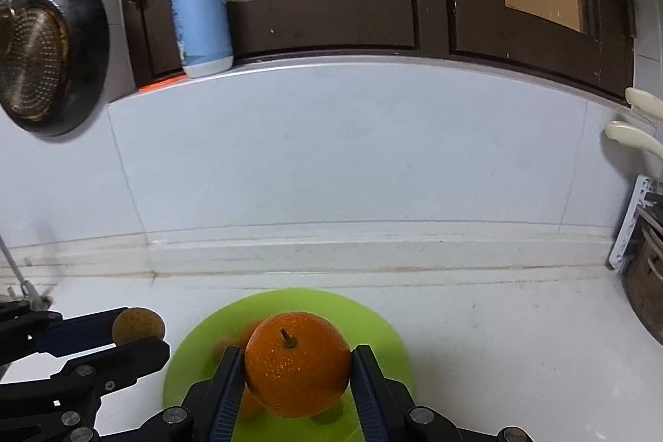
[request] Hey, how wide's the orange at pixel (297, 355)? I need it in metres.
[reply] 0.035
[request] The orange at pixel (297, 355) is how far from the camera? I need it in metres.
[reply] 0.098
